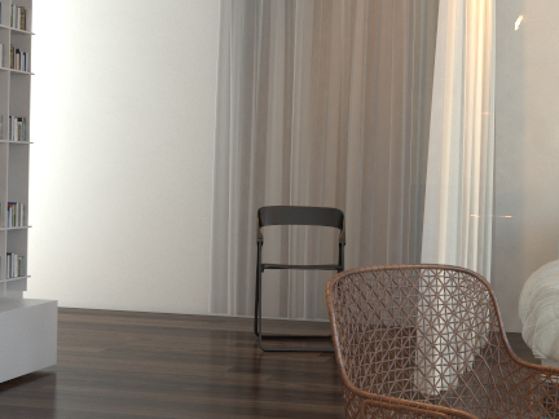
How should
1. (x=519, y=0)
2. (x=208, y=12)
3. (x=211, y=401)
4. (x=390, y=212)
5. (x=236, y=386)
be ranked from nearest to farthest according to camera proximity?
(x=519, y=0), (x=211, y=401), (x=236, y=386), (x=390, y=212), (x=208, y=12)

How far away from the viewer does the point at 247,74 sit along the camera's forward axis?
7.15 meters

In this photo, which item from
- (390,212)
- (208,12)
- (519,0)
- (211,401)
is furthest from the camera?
(208,12)

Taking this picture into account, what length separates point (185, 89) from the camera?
7652mm

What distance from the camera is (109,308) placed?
25.7 feet

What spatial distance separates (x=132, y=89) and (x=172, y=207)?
2.76ft

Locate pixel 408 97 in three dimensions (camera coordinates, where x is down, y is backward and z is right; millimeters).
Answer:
(-684, -6957, 787)

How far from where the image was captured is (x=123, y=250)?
780cm

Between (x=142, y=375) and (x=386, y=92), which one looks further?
(x=386, y=92)

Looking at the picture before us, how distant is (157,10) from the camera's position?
7695 mm

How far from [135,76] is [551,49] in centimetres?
439

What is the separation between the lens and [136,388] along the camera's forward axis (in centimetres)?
505

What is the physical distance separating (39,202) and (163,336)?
1.84 m

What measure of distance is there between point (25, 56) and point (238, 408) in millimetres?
1985

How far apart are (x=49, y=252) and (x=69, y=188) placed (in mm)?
470

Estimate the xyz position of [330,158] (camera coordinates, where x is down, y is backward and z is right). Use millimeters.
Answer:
(-317, -7072, 318)

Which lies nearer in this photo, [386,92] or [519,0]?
[519,0]

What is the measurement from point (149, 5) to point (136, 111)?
2.35 ft

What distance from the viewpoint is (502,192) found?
3850mm

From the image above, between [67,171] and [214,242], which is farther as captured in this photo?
[67,171]

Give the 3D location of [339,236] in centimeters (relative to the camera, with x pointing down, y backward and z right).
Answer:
(15, -645, 34)

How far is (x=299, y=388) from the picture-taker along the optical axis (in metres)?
5.11

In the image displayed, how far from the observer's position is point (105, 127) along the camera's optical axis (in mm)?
7818
